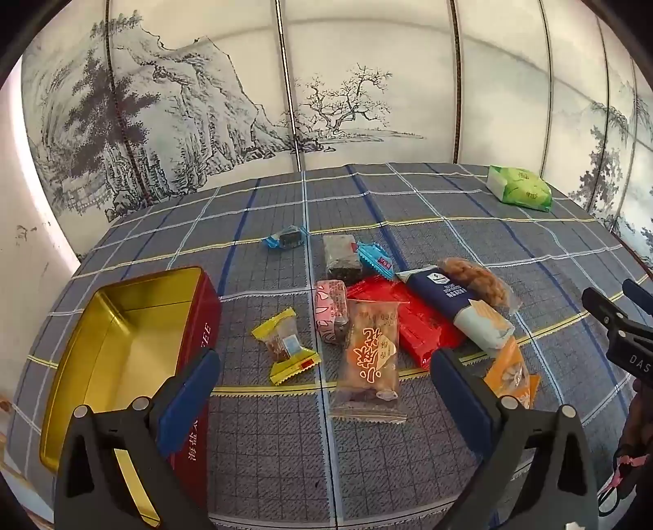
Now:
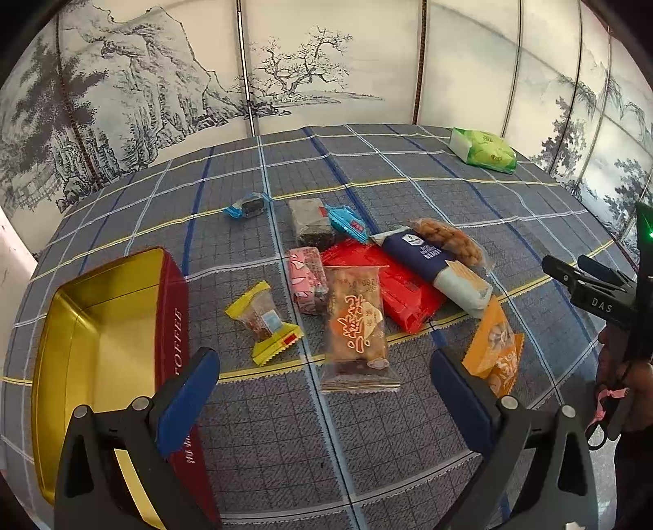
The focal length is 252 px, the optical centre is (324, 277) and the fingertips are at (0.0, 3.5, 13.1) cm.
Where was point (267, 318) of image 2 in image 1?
[287, 342]
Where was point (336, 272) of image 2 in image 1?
[359, 306]
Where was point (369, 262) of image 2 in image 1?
[393, 298]
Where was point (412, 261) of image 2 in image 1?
[435, 299]
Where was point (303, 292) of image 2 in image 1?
[324, 321]
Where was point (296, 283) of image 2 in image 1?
[319, 312]
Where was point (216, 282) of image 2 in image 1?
[247, 305]
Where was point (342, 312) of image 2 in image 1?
[359, 342]
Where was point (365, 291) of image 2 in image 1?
[383, 325]
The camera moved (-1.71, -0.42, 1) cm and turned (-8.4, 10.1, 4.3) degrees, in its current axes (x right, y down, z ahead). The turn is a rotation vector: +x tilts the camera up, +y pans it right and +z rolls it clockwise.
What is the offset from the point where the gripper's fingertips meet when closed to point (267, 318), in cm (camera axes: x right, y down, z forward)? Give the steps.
Match in image 1: (287, 342)
Lens distortion: too large to triangulate
Estimated depth ≈ 17.6 cm
Right of the camera ≈ -4.2 cm
Down from the camera ≈ 3.0 cm
Offset = (right, down, depth) - fingertips = (-4.2, 3.0, 17.6) - (0.0, 3.5, 13.1) = (-4.2, -0.5, 4.5) cm
Would closing now pinch that exact spot? no
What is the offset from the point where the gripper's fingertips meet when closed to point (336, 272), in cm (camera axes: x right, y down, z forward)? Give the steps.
Match in image 1: (359, 306)
Lens distortion: small
Without the rotation = (359, 306) rotated by (8.4, -10.1, -4.3) degrees = (315, 268)
Parallax in x = 315 - 336 = -21 px
Pixels from centre = 315 - 324 = -9 px
Depth = (focal length · move right - pixels from centre · move ahead) / parallax = (252 · (-1.71) - (-9) · 1) / (-21) = (-430.92 - (-9)) / (-21) = -421.92 / (-21) = 20.1 cm
Right of the camera = (x - centre x) · depth / focal length = (336 - 324) · 20.1 / 252 = 1.0 cm
Down from the camera = (y - centre y) · depth / focal length = (272 - 277) · 20.1 / 252 = -0.4 cm
Offset = (right, down, depth) - fingertips = (1.0, -0.4, 20.1) - (0.0, 3.5, 13.1) = (1.0, -3.9, 7.0) cm
Would closing now pinch that exact spot? no
